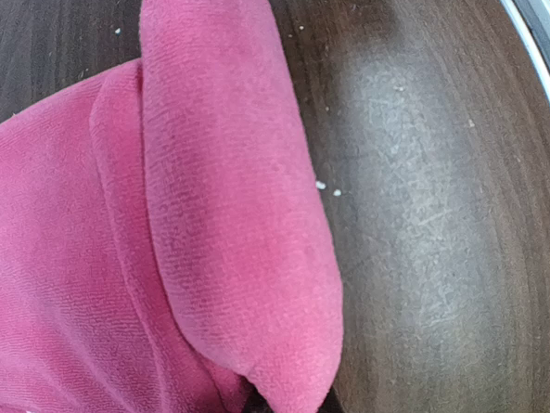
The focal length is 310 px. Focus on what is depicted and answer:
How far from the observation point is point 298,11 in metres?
0.118

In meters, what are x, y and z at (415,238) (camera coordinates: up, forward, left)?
(-0.011, 0.105, -0.050)

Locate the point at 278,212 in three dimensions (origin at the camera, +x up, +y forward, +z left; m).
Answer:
(-0.001, 0.074, -0.001)

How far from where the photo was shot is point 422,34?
114mm

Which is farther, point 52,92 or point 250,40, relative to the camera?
point 52,92

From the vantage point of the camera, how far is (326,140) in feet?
0.364

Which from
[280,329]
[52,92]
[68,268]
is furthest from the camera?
[52,92]

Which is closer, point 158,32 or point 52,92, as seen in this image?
point 158,32

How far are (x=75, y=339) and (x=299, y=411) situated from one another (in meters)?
0.083

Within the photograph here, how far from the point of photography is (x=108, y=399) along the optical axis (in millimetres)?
89

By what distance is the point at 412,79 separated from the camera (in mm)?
111

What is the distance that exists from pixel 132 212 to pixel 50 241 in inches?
1.86

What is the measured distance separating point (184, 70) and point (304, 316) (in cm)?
6.8

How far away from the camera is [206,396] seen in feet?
0.259

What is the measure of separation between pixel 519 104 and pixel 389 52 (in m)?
0.067

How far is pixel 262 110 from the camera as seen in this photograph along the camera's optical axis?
7.8 cm

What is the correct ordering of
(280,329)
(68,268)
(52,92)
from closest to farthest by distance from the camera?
(280,329), (68,268), (52,92)

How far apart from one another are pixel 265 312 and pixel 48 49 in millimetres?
177

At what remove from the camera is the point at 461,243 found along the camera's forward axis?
103 mm

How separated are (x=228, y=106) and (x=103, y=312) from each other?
0.253 ft

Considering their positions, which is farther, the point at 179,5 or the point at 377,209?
the point at 377,209

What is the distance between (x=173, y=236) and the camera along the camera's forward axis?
0.073 m

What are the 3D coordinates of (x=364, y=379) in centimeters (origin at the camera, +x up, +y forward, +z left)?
(-6.4, 10.0, -3.3)
